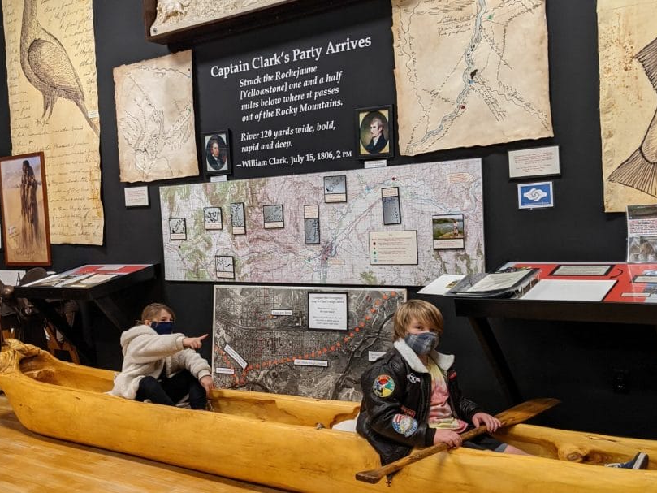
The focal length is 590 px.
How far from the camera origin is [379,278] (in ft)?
11.6

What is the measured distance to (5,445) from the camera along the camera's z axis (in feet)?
11.8

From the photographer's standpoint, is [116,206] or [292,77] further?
[116,206]

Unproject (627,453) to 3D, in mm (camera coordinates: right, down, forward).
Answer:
(1193, 827, 2361)

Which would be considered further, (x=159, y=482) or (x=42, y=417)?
(x=42, y=417)

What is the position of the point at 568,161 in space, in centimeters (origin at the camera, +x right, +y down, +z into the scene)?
(120, -43, 296)

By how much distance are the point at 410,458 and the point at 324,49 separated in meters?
2.49

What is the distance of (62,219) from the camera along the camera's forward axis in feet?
16.3

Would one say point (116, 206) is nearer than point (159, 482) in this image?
No

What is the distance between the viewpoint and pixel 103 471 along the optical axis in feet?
10.2

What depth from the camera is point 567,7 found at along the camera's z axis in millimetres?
2902

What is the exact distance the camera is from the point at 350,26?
3.54m

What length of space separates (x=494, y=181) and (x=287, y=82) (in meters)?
1.49

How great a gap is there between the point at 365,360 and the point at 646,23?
2.28 metres

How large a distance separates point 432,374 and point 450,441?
13.9 inches

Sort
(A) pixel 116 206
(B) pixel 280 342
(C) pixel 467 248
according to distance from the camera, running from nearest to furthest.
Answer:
(C) pixel 467 248 < (B) pixel 280 342 < (A) pixel 116 206

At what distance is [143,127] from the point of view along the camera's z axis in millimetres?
4397

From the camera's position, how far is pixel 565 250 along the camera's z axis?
118 inches

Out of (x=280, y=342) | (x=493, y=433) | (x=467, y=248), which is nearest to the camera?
(x=493, y=433)

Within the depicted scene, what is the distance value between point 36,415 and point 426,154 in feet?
9.20

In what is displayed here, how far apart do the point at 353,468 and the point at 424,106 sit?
76.4 inches

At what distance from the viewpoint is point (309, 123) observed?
3.75m

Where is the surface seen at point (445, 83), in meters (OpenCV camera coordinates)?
(0.64, -0.89, 3.23)
